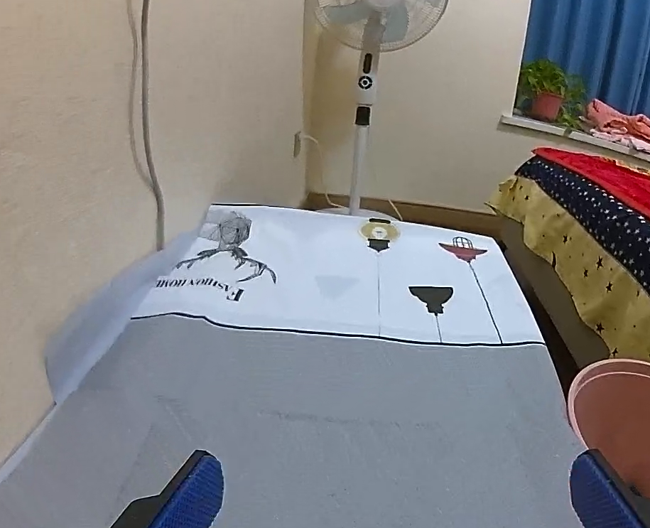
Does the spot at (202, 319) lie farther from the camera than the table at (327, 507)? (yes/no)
Yes
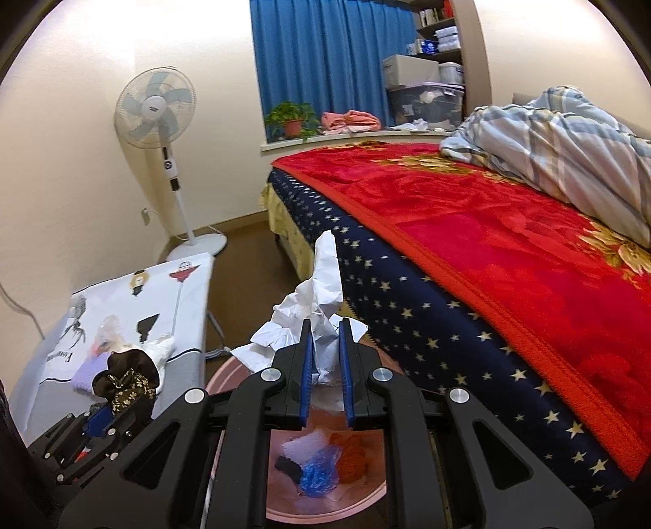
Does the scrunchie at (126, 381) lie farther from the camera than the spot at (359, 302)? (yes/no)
No
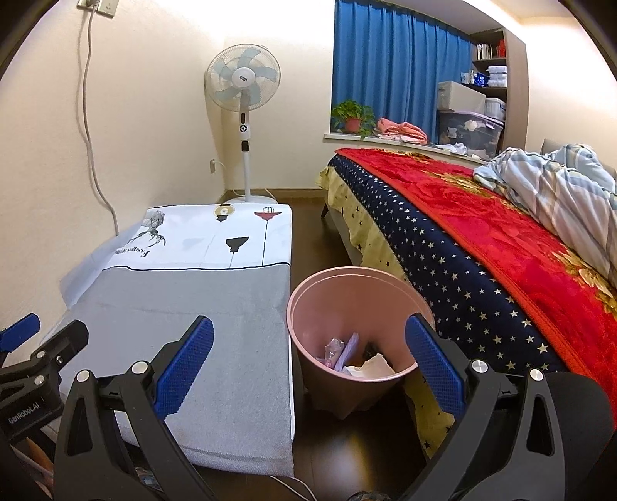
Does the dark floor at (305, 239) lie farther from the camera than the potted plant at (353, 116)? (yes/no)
No
